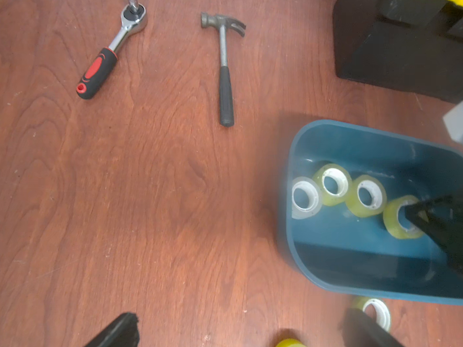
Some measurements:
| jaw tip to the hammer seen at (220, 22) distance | 36.5cm |
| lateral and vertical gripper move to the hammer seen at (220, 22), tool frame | 3.3cm to the left, 15.2cm up |
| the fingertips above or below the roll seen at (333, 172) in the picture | below |
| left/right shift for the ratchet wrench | 14.6cm to the left |
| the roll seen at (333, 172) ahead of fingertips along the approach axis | 19.9cm |
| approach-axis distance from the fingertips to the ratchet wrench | 30.7cm |
